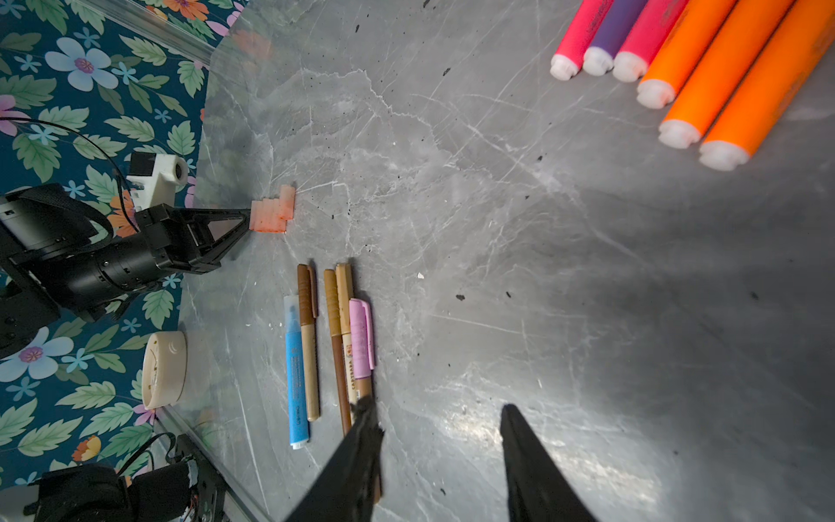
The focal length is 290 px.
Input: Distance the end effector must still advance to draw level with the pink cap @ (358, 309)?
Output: roughly 13.0 centimetres
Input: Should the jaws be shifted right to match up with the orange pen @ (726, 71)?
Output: yes
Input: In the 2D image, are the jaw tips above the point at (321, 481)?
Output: yes
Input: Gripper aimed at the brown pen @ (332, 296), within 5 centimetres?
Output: no
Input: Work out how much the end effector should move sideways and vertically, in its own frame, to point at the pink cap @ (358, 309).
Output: left 6.0 centimetres, down 5.5 centimetres
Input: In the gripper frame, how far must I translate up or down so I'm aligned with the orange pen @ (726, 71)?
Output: up 9.6 centimetres
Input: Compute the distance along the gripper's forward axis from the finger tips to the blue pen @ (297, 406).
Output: roughly 12.1 centimetres
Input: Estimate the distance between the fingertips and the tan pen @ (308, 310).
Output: roughly 22.4 centimetres
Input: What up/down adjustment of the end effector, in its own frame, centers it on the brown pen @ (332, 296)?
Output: down 5.9 centimetres
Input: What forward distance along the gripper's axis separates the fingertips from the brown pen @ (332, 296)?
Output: roughly 15.3 centimetres
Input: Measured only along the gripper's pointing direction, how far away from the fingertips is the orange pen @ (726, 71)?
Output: roughly 6.7 centimetres
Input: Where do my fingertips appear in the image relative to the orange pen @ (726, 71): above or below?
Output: below
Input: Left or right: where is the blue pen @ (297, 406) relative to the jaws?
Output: left
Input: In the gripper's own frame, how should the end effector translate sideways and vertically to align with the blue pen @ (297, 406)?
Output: left 12.6 centimetres, down 15.3 centimetres
